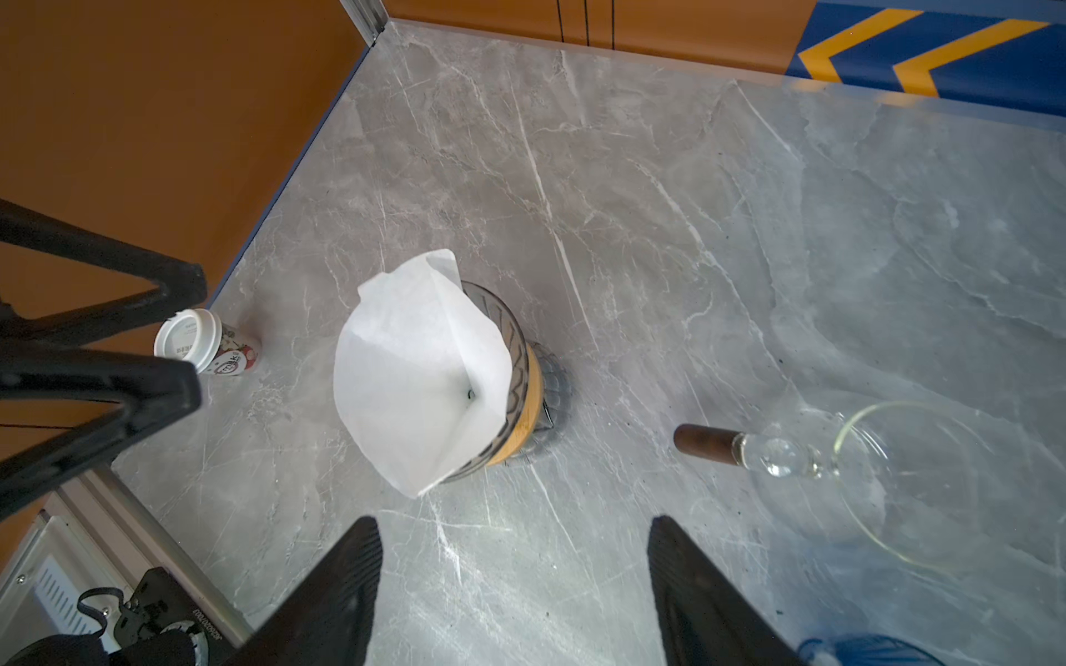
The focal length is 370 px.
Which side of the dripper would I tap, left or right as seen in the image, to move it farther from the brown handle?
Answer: Right
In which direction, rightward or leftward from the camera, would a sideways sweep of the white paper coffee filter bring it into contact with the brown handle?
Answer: Rightward
